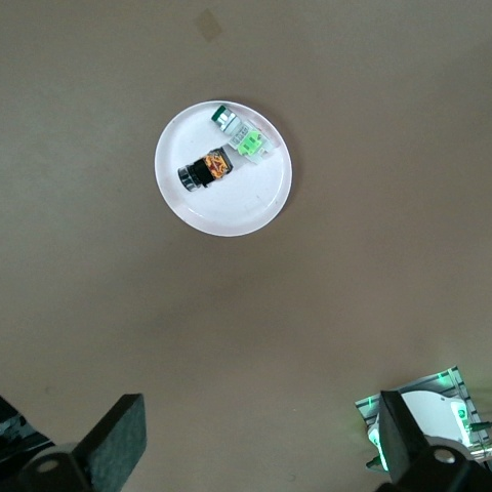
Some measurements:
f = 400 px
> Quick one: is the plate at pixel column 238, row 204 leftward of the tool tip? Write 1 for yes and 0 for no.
1
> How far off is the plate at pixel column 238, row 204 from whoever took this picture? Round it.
approx. 57 cm
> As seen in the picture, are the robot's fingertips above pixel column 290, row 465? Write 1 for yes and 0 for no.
1
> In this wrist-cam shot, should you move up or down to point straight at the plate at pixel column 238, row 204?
up
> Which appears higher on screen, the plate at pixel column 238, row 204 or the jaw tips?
the plate at pixel column 238, row 204
